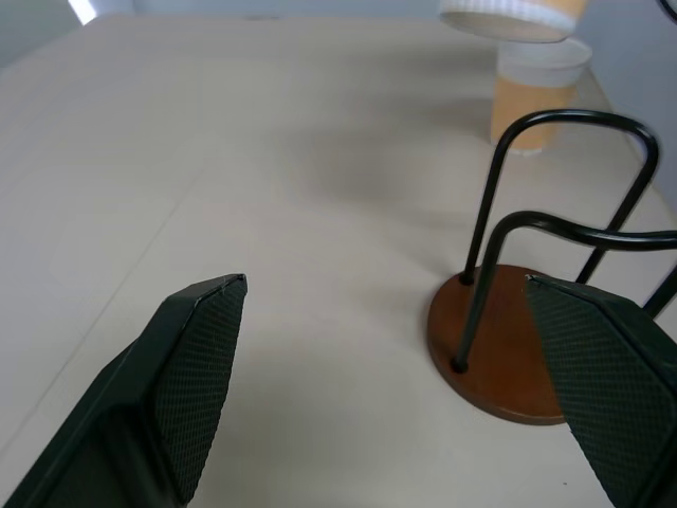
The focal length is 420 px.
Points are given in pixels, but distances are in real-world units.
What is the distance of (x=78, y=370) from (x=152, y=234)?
0.378ft

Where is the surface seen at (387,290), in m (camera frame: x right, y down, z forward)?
(0.030, 0.022, 0.262)

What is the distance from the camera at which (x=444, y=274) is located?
0.268m

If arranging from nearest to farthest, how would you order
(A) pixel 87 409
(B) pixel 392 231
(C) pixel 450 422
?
1. (A) pixel 87 409
2. (C) pixel 450 422
3. (B) pixel 392 231

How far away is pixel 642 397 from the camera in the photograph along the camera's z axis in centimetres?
6.4

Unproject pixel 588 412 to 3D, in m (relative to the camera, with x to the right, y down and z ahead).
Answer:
(0.046, 0.029, 0.077)

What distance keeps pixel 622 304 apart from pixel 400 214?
0.790ft

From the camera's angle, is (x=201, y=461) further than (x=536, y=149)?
No

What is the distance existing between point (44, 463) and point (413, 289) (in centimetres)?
22.5

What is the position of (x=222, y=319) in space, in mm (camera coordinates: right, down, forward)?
(-24, 13, 88)

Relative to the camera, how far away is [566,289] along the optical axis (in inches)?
3.43

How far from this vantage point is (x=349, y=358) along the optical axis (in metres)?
0.229

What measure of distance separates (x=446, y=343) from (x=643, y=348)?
0.157 meters

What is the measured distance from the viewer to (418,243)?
290mm

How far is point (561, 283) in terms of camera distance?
9.2 cm

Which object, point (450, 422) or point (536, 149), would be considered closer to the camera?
point (450, 422)

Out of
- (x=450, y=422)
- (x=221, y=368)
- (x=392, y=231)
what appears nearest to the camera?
(x=221, y=368)

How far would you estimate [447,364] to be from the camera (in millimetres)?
211

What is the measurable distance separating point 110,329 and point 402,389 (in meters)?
0.178

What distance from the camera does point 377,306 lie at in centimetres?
25.4

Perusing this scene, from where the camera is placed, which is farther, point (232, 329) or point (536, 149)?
point (536, 149)

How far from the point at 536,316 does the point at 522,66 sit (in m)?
0.289

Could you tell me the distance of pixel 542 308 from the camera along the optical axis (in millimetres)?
97
